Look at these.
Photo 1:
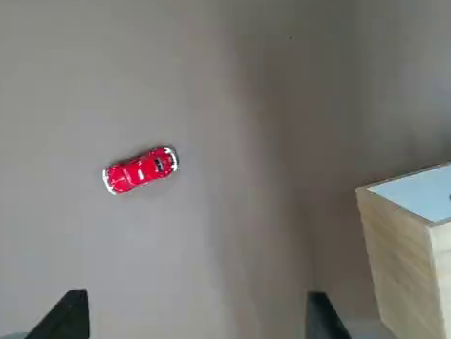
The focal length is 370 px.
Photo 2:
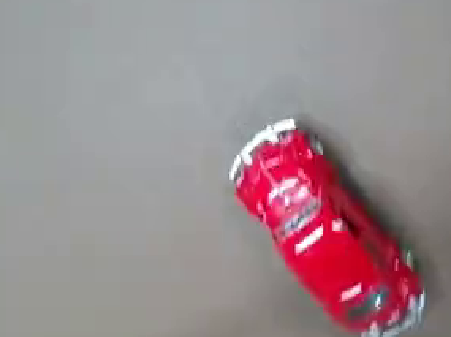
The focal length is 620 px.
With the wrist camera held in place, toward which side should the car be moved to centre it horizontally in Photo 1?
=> Right.
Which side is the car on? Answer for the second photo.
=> Right.
